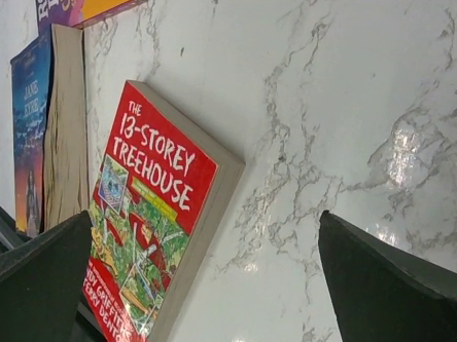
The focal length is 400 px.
teleop check: sideways distance from claw to the cover near x=31, y=67, in millimetres? Roughly is fine. Answer in JSON. Use signs: + is right.
=> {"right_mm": -185}
Which way to the red Treehouse book near x=168, y=178 from the tool tip, left or right? Answer in JSON.
=> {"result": "left"}
Compute the depth of the red Treehouse book near x=168, y=178 in camera coordinates. In millimetres, please. Roughly is fine. Answer in JSON.
=> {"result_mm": 269}
What's the camera's distance to the cover near x=31, y=67, in millimetres? Roughly is fine. Answer in JSON.
=> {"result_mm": 426}
